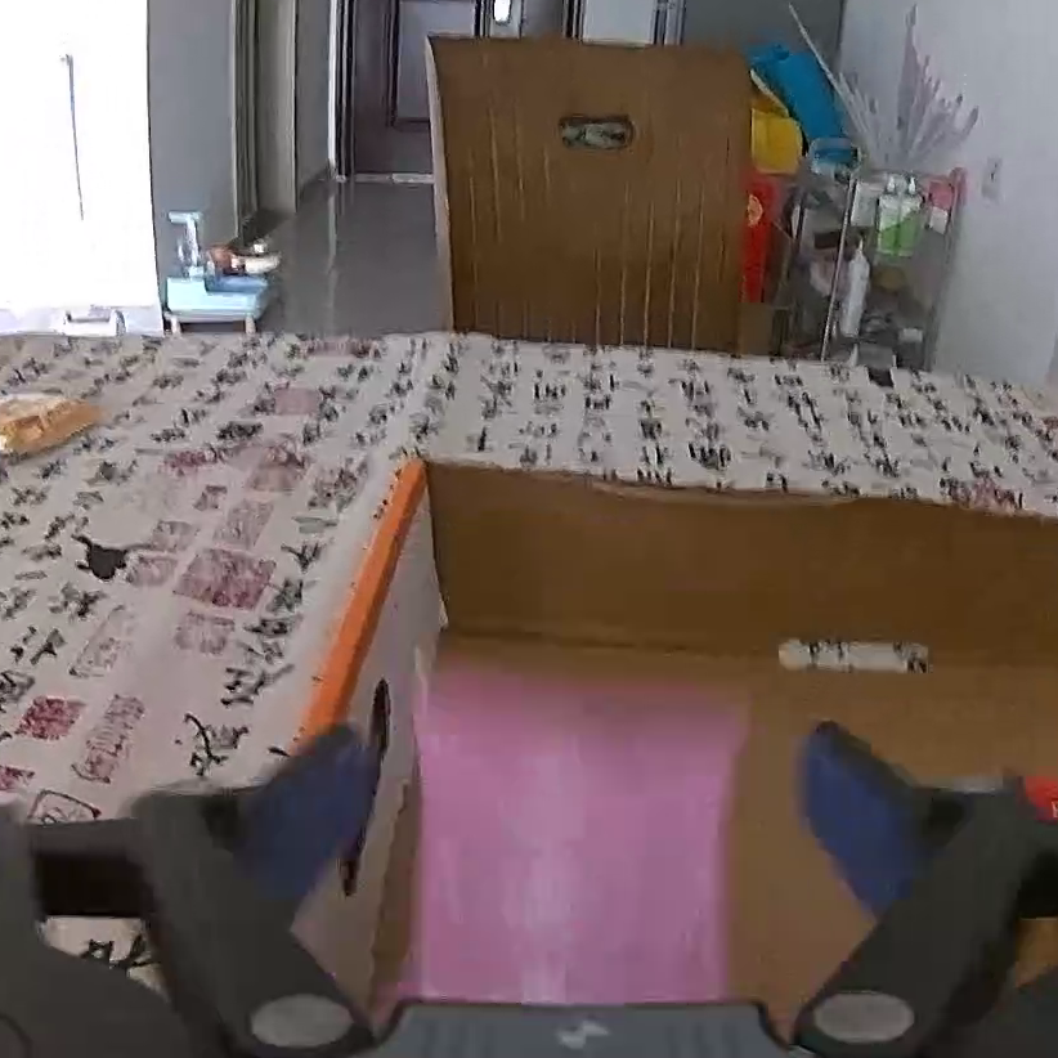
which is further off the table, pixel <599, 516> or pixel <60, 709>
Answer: pixel <599, 516>
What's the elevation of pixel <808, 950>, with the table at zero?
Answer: about 0.0 centimetres
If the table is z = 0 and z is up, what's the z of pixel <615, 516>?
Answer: about 5.4 centimetres
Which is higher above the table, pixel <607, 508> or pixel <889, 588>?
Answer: pixel <607, 508>
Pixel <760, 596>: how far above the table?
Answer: about 2.5 centimetres
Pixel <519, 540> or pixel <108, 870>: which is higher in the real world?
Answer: pixel <108, 870>
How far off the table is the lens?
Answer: about 21.7 centimetres
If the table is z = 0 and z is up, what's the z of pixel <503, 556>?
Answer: about 3.5 centimetres
